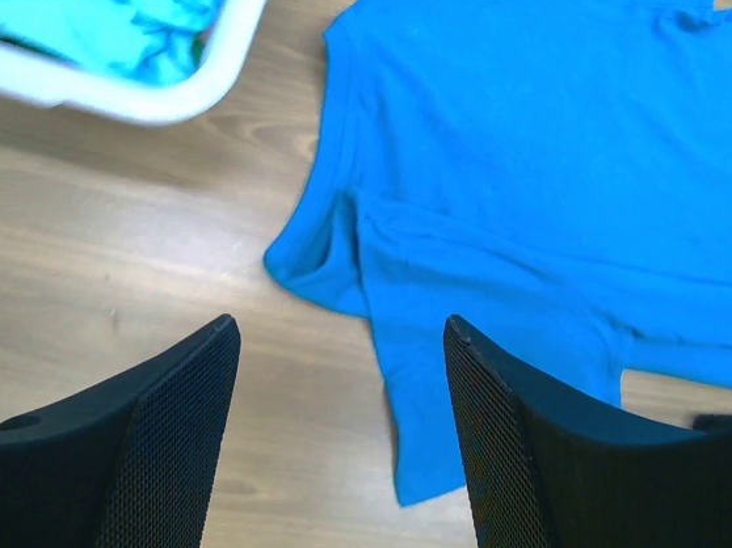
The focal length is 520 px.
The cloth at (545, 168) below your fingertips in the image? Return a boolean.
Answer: false
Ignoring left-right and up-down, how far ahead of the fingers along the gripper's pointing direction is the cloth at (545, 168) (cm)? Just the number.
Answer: 20.2
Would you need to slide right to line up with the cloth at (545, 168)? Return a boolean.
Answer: true
